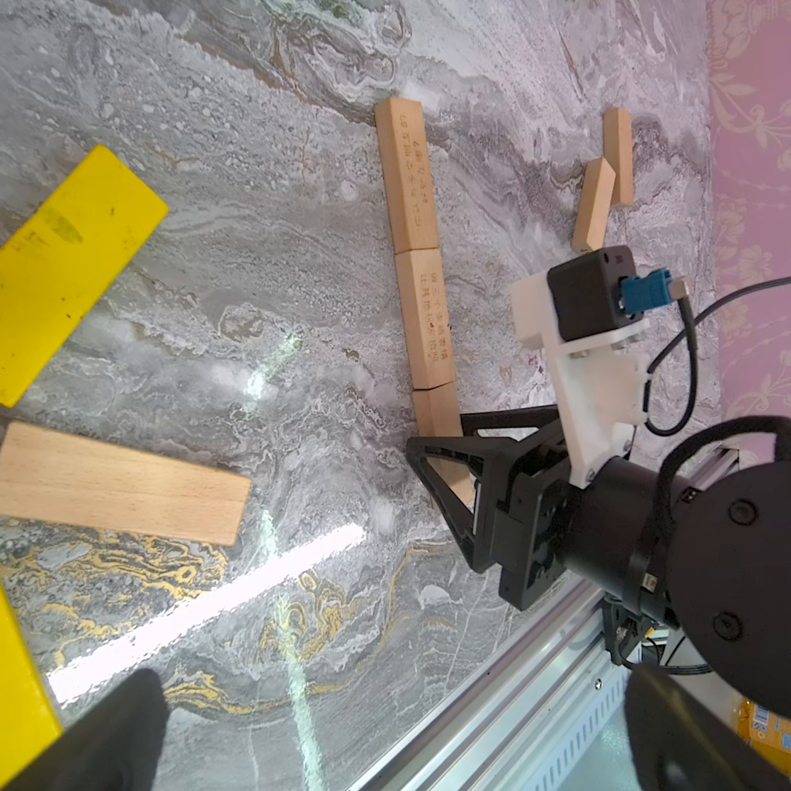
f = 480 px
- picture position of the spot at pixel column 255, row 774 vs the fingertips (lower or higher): lower
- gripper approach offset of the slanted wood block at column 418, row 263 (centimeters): 22
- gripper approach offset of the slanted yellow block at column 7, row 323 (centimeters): 9
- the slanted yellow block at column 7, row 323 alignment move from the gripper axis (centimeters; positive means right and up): (-13, 4)
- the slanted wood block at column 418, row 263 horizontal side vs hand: right
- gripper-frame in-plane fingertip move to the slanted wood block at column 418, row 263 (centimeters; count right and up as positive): (1, 4)
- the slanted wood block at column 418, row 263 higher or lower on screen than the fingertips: higher
